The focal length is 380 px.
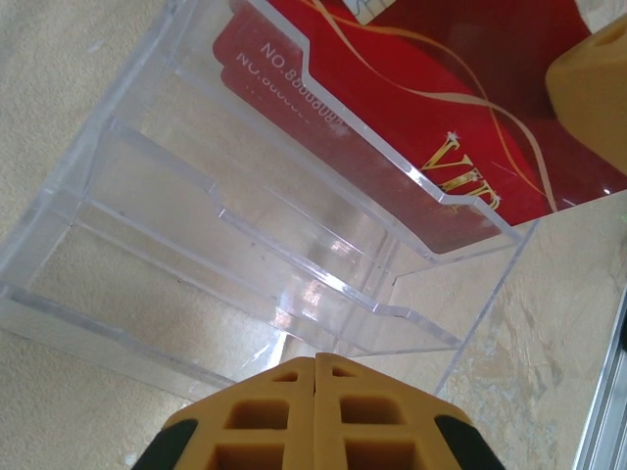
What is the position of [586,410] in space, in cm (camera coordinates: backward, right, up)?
(-22.6, 16.6, -10.7)

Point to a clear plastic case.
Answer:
(245, 245)

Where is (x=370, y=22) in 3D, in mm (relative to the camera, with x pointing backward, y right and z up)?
(-72, 12, 40)

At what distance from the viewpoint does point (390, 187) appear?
0.10 m

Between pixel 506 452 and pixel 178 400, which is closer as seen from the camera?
pixel 178 400

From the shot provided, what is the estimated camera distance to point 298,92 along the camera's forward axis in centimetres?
8.7

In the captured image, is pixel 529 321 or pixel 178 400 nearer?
pixel 178 400

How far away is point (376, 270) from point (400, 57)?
93 mm

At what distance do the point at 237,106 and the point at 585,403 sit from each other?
0.845ft

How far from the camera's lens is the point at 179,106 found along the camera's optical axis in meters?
0.12

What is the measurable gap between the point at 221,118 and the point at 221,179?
2.0 centimetres

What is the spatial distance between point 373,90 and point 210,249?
0.07 meters

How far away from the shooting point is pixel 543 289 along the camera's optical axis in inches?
8.06

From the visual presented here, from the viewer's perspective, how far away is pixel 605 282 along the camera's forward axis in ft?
0.77

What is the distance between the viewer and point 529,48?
70 mm

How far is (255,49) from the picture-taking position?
0.267 ft

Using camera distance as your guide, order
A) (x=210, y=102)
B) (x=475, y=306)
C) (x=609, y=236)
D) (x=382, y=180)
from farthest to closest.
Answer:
1. (x=609, y=236)
2. (x=475, y=306)
3. (x=210, y=102)
4. (x=382, y=180)

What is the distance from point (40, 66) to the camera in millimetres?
102
